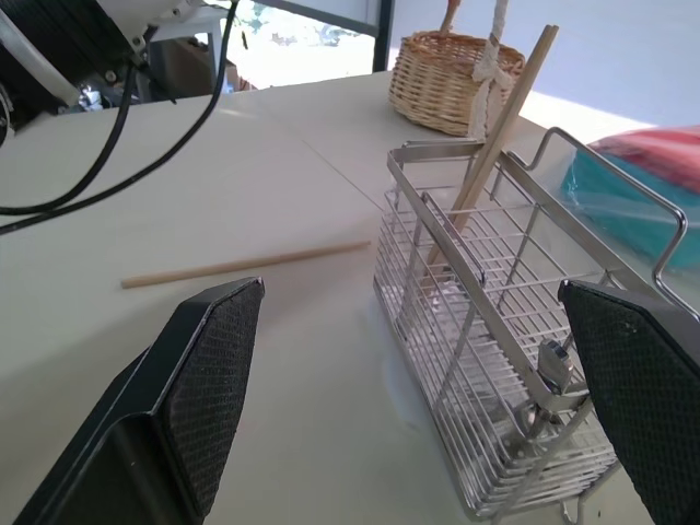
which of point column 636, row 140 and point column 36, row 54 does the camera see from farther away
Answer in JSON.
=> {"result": "point column 636, row 140"}
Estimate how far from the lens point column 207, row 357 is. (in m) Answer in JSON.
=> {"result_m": 0.070}
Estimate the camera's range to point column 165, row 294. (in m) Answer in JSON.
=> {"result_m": 0.355}
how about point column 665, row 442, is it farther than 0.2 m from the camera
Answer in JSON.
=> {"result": false}
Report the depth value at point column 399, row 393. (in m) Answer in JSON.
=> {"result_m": 0.300}
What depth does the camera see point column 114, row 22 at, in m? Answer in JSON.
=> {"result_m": 0.228}
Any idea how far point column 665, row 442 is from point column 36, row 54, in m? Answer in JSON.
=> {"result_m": 0.284}
